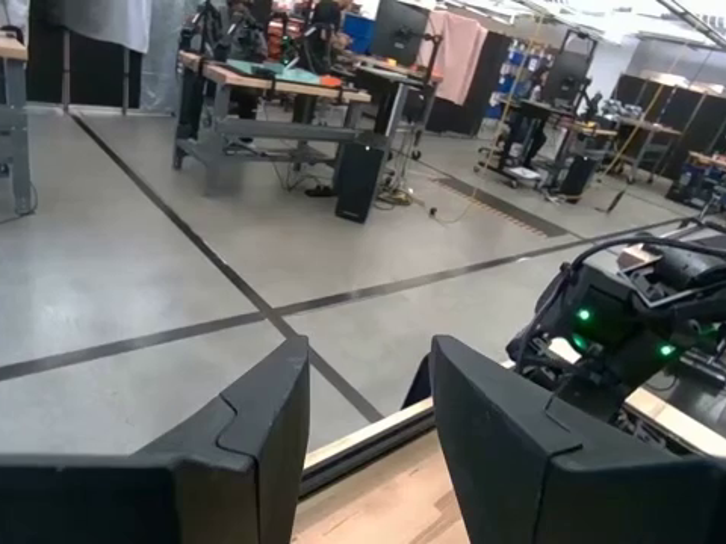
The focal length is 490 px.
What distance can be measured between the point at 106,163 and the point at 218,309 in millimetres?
2055

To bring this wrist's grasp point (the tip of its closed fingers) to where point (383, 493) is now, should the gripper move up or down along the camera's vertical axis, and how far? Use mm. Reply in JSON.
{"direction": "down", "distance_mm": 207}

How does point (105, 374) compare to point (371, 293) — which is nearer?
point (105, 374)

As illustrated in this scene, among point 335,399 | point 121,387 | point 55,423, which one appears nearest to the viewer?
point 55,423

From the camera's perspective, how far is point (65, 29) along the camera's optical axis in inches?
167.87

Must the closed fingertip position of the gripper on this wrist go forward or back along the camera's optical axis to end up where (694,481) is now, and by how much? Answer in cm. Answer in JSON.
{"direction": "back", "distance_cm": 6.8}

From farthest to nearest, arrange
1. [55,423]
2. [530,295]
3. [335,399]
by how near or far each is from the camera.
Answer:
[530,295] → [335,399] → [55,423]

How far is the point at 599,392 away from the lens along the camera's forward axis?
0.49 m

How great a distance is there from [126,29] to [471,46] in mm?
3322

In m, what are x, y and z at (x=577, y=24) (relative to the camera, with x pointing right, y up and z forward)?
(2.330, 2.704, 5.498)

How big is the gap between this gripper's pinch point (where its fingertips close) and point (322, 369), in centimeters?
203.0

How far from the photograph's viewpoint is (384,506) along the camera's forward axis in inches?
19.25

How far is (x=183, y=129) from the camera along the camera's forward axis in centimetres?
371.3

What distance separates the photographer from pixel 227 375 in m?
1.90

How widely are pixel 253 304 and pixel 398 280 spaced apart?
103.3 centimetres

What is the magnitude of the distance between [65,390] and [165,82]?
13.883 ft

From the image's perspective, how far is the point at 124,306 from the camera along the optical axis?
6.928 feet

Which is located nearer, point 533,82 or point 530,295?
point 530,295

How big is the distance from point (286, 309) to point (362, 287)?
0.58 meters

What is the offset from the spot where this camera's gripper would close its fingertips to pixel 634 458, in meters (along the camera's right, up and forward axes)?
(0.029, -0.002, -0.050)

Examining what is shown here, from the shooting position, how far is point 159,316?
2.11m

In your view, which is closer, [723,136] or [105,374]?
[105,374]

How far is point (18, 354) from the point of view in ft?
5.56

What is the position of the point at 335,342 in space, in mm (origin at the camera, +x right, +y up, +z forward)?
(-136, -332, 2309)

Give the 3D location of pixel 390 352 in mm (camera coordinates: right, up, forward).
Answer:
(129, -386, 2352)

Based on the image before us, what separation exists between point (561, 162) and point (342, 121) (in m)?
2.97

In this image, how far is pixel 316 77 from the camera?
373.3 cm
